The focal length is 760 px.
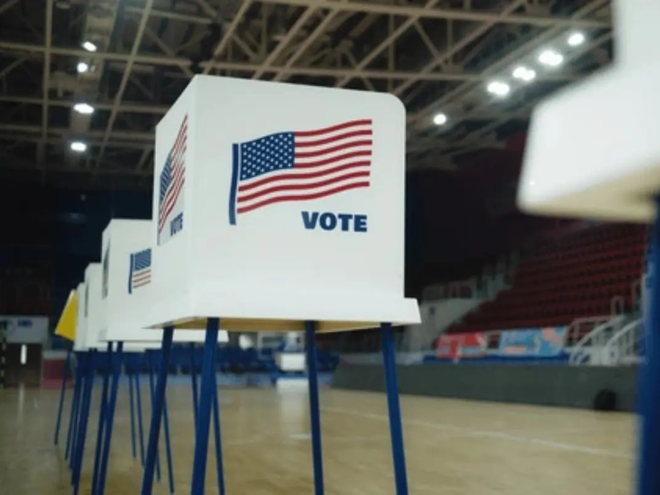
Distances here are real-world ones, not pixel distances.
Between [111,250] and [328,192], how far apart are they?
5.51 feet

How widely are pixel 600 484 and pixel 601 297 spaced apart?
9889 millimetres

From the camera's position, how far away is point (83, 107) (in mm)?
13325

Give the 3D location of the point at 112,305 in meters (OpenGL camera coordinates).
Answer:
(-0.80, -0.21, -2.80)

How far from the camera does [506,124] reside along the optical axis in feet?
53.1

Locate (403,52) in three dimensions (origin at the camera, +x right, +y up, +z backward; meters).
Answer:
(1.29, 3.41, -13.33)

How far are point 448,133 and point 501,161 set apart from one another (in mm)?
1289

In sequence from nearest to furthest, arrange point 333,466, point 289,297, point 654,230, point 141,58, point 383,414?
point 654,230, point 289,297, point 333,466, point 383,414, point 141,58

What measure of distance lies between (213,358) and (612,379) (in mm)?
8003

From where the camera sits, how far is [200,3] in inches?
425

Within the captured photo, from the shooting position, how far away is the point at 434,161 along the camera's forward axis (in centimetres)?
1784

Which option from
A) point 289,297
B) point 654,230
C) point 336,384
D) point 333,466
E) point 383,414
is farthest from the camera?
point 336,384

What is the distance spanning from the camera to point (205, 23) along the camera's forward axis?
11926 millimetres

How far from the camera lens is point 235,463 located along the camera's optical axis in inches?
172

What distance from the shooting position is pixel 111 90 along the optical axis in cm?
1442

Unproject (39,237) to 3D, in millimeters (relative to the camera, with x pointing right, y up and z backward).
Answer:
(-7301, 241, -19272)

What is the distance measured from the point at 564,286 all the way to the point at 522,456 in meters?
9.95

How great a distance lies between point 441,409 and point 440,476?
216 inches

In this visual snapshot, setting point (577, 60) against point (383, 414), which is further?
point (577, 60)

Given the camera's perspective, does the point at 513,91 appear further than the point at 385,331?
Yes

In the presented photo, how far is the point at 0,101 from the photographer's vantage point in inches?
601

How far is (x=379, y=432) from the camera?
255 inches

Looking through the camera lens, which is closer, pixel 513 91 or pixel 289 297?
pixel 289 297
